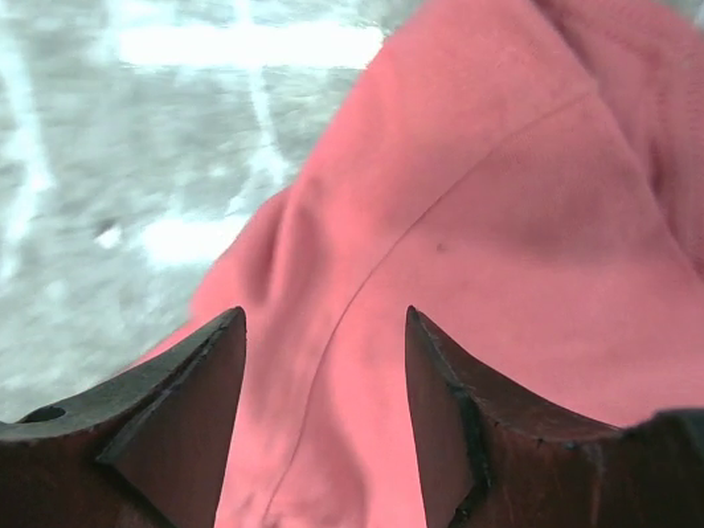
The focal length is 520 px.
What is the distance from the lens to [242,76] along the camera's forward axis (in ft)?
0.625

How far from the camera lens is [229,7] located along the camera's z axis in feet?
0.597

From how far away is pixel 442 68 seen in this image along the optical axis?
6.90 inches

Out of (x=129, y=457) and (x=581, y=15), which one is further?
(x=581, y=15)

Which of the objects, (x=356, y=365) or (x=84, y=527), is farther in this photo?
(x=356, y=365)

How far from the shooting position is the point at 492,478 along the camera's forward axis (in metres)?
0.062

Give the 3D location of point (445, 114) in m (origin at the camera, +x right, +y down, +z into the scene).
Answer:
(0.032, -0.052, 0.181)

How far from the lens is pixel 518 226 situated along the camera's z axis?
0.625 feet

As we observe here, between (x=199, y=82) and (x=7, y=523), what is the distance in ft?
0.573

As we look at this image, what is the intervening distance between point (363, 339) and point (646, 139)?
0.421 feet

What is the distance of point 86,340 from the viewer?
25.7 centimetres

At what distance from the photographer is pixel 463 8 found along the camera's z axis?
0.167 metres

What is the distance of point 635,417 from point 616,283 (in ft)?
0.197

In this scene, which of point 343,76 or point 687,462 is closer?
point 687,462

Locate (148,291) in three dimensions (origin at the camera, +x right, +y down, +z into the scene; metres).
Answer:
(-0.094, 0.013, 0.238)

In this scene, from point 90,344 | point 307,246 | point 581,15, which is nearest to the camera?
point 581,15

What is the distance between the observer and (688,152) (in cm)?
17.0

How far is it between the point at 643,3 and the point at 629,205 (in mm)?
64

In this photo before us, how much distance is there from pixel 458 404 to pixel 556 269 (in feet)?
0.422

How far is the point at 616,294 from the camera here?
0.631ft

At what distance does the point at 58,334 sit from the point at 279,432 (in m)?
0.123

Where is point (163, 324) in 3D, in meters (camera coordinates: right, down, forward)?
(-0.089, 0.029, 0.243)

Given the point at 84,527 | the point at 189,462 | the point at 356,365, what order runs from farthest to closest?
the point at 356,365 → the point at 189,462 → the point at 84,527
